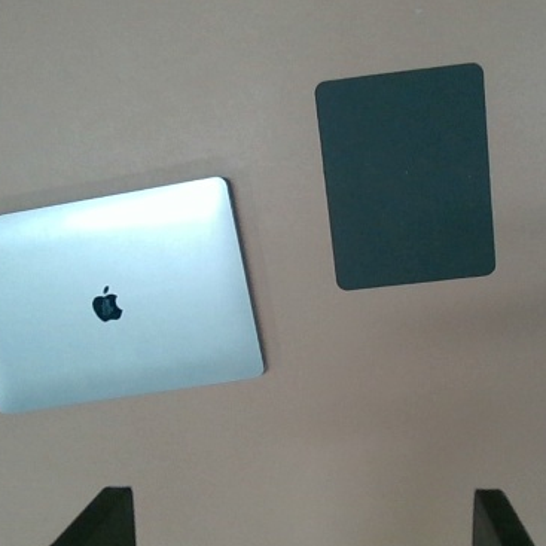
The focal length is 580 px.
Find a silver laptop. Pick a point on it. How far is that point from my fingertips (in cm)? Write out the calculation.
Where the fingertips would meet: pixel (303, 519), depth ≈ 16.4 cm
Silver laptop: pixel (101, 298), depth ≈ 60.5 cm
Ahead = object depth - fingertip depth = 60.5 - 16.4 = 44.1 cm
Right of the fingertips ≈ -23.9 cm
Down from the fingertips ≈ -6.5 cm
Total distance = √(ahead² + right² + down²) = √(44.1² + (-23.9)² + (-6.5)²) = 50.6 cm
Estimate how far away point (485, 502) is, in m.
0.146
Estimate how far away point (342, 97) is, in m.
0.564
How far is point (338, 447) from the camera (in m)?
0.643
